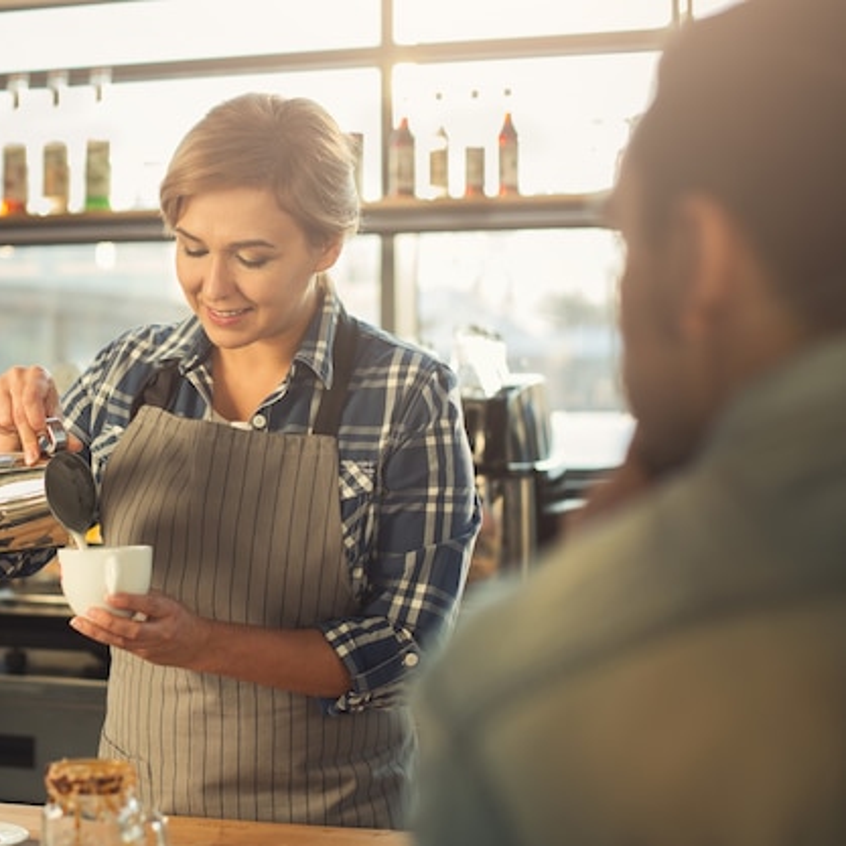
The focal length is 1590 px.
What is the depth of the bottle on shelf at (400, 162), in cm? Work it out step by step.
Opposite edges: (402, 118), (402, 197)
Physical size ≈ 19.5 cm
Size in pixels = 197 - 118 = 79 px
Distance from the camera = focal length × physical size / size in pixels = 1590 × 19.5 / 79 = 392.5 cm
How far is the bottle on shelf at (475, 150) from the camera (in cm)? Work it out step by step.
Opposite edges: (477, 89), (474, 198)
Physical size ≈ 26.8 cm
Size in pixels = √((477 - 474)² + (198 - 89)²) = 109 px
Distance from the camera = focal length × physical size / size in pixels = 1590 × 26.8 / 109 = 390.9 cm
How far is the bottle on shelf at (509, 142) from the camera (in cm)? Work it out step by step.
Opposite edges: (508, 89), (508, 197)
Physical size ≈ 26.3 cm
Size in pixels = 197 - 89 = 108 px
Distance from the camera = focal length × physical size / size in pixels = 1590 × 26.3 / 108 = 387.2 cm
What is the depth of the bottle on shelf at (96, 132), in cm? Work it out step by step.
Opposite edges: (98, 69), (97, 212)
Physical size ≈ 37.3 cm
Size in pixels = √((98 - 97)² + (212 - 69)²) = 143 px
Distance from the camera = focal length × physical size / size in pixels = 1590 × 37.3 / 143 = 414.7 cm
